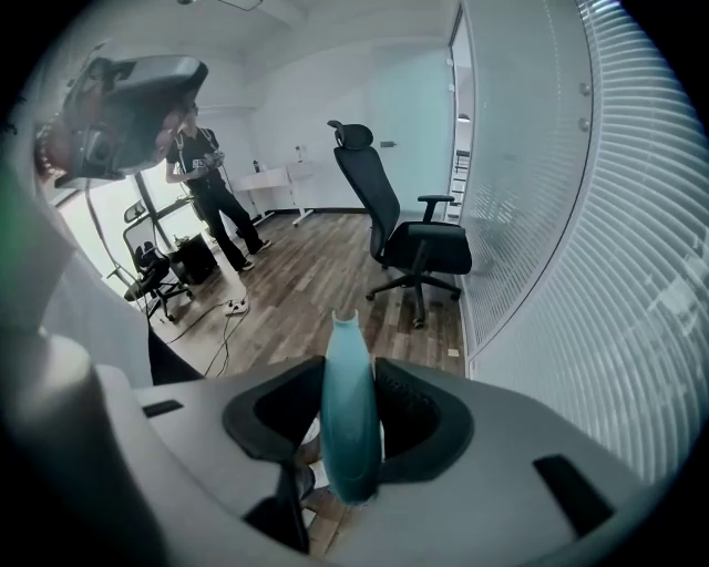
Which has more distance from the camera: the person at (209, 188) or the spot at (487, 241)? Reply in plain English. My answer is the person at (209, 188).
I need to know: is the spot at (411, 183) nearer the camera than the spot at (301, 224) is? True or false? true
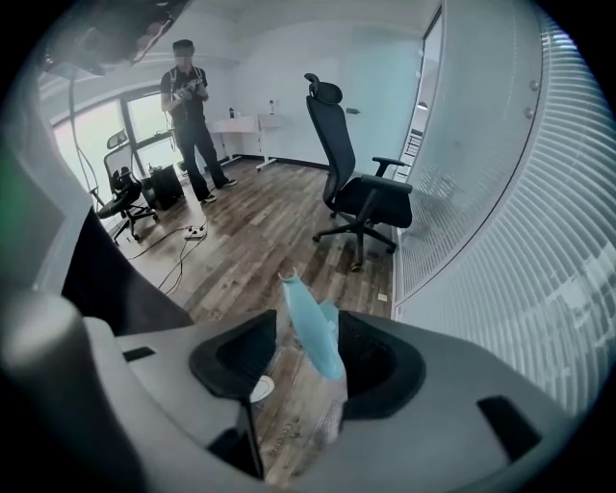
Which has more distance from the camera: the black office chair at (362, 193) or the spot at (365, 211)? Reply in plain English. My answer is the black office chair at (362, 193).
I need to know: is the spot at (233, 137) nearer the camera than the spot at (299, 121) is? True or false? false
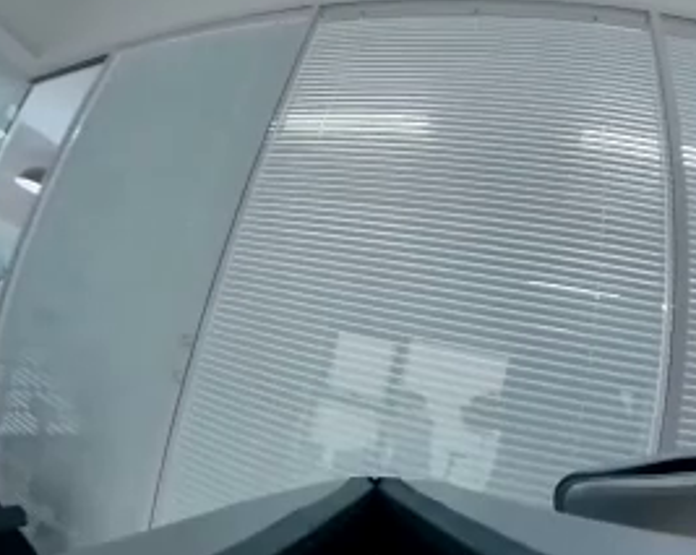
Which has more distance from the camera: the spot at (217, 233) or the spot at (230, 397)? Reply in plain English. My answer is the spot at (217, 233).
I need to know: is the spot at (95, 191) nearer the camera than the spot at (175, 298) is? True or false? false
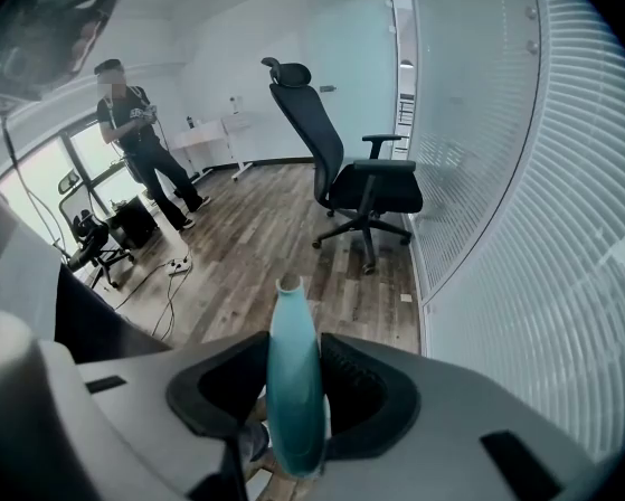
Which has more distance from the camera: the teal handle at (294, 380) or the spot at (303, 247)? Reply in plain English. My answer is the spot at (303, 247).
I need to know: is the spot at (413, 235) nearer the camera than the spot at (291, 160) is? True or false? true
